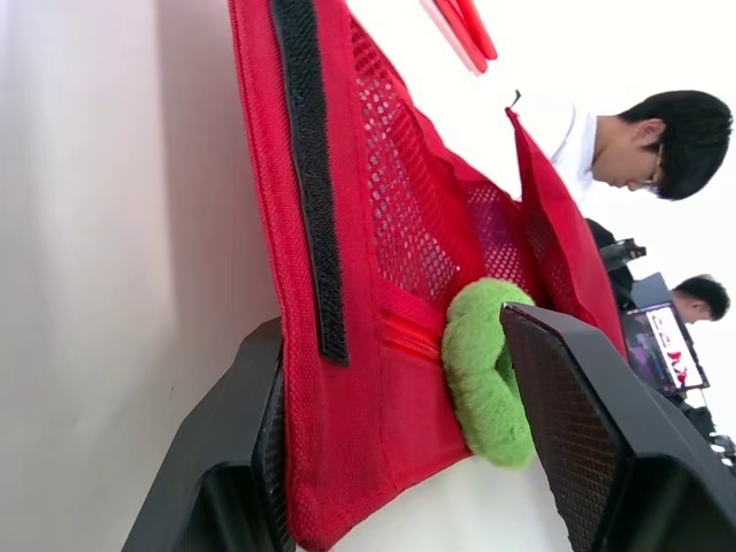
depth of the spot at pixel (403, 171)
=> Maybe 161 mm.
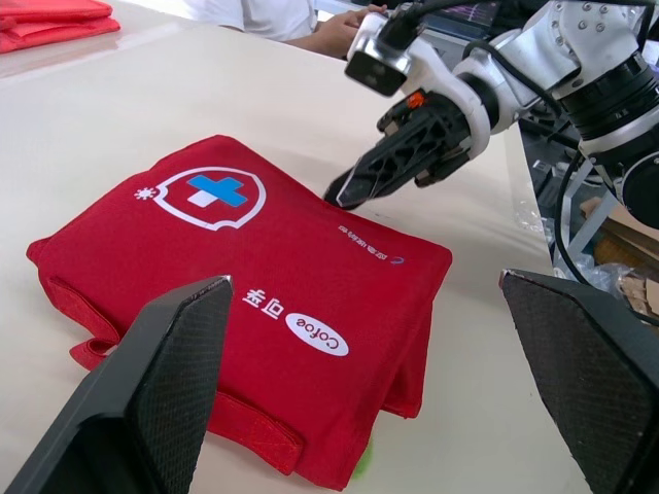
depth of the spot at pixel (507, 115)
=> Maybe 278 mm.
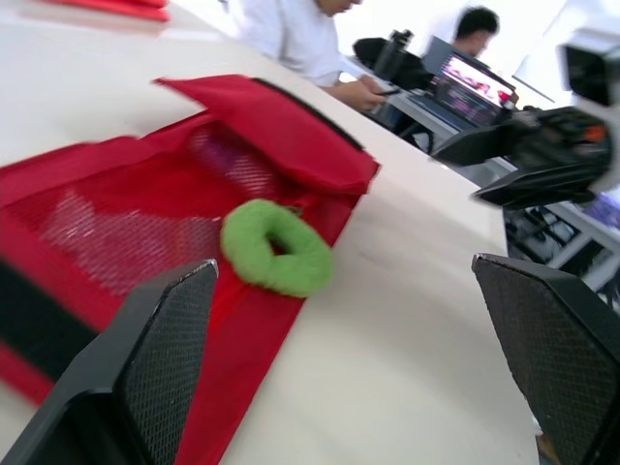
depth of the spot at pixel (67, 325)
=> Maybe 162 mm.
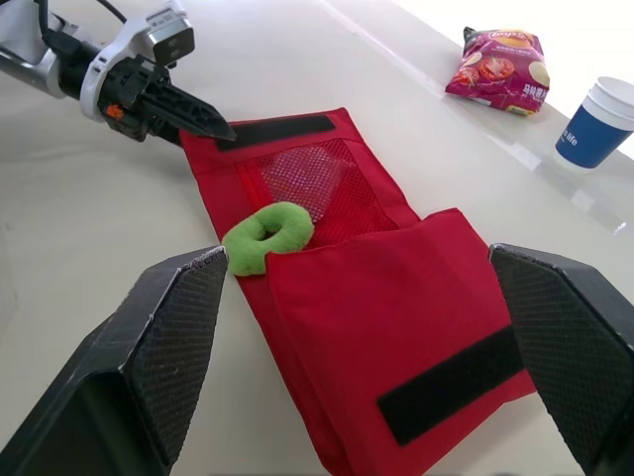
depth of the spot at pixel (380, 266)
=> Maybe 272 mm.
